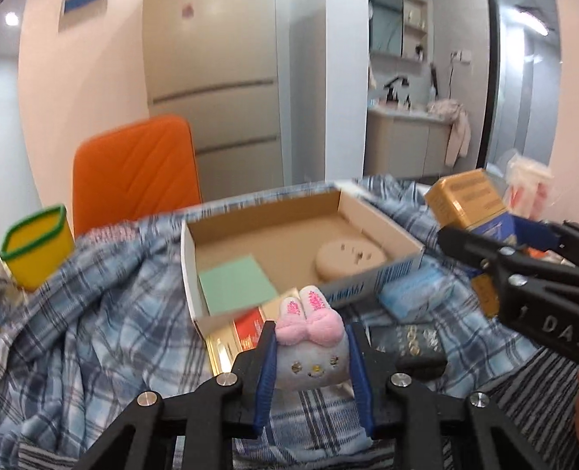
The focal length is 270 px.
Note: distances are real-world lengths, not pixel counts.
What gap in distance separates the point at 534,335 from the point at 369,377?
0.212 feet

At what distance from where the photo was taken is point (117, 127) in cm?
118.2

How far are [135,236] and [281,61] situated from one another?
1451mm

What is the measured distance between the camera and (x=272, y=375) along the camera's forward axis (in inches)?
3.60

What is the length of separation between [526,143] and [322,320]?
3.480 meters

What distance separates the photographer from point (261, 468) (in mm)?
104

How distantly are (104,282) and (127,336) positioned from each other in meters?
0.095

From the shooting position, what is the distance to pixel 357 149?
52.24 inches

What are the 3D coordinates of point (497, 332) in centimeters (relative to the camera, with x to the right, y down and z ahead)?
(20.8, 9.4, 19.5)

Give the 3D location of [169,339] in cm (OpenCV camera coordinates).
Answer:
(-11.8, 9.8, 22.6)

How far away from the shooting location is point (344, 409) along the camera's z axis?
16.4cm

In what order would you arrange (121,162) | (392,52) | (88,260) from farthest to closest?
(392,52), (121,162), (88,260)

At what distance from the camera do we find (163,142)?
49.6 centimetres

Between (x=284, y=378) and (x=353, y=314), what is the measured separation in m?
0.161

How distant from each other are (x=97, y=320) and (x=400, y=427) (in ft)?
0.957

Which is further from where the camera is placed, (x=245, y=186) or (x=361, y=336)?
(x=245, y=186)

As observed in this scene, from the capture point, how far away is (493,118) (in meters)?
1.385

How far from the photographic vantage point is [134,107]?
1.175 metres

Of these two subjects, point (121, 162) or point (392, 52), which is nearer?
point (121, 162)

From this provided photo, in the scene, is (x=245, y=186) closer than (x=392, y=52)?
Yes

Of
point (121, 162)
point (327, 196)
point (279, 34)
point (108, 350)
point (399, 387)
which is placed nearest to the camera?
point (399, 387)

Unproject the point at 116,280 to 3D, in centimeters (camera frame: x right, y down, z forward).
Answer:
(-21.7, 5.1, 27.9)

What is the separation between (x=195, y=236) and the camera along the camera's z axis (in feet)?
1.166
